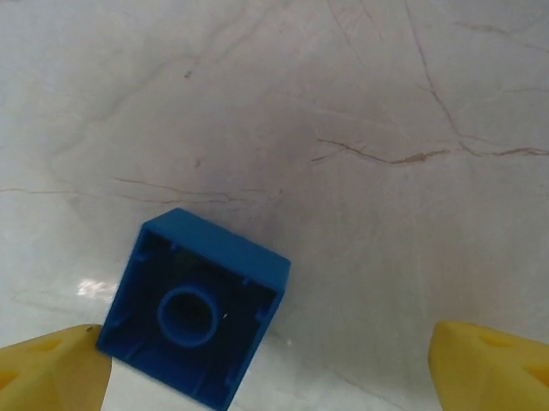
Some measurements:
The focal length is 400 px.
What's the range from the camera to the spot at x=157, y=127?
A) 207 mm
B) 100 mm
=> B
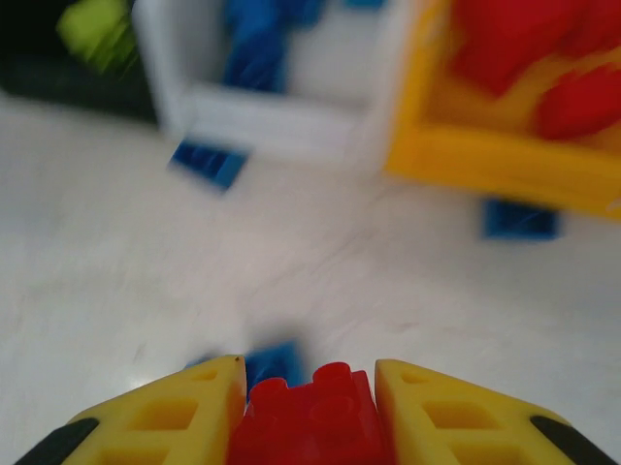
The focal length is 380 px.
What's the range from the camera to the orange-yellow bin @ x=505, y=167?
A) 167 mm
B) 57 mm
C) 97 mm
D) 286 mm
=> A
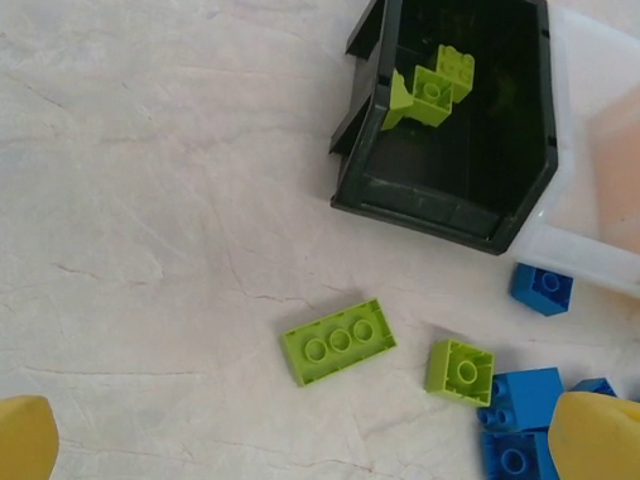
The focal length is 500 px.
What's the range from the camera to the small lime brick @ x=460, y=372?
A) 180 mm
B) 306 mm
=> B
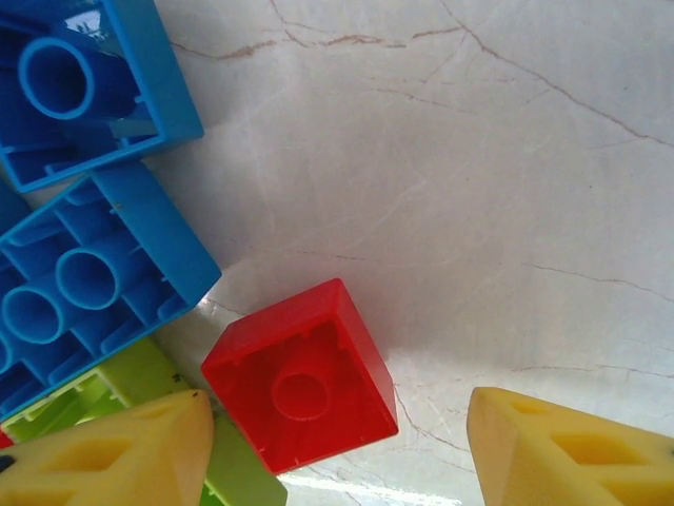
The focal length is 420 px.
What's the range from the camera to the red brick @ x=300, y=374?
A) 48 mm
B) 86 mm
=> B
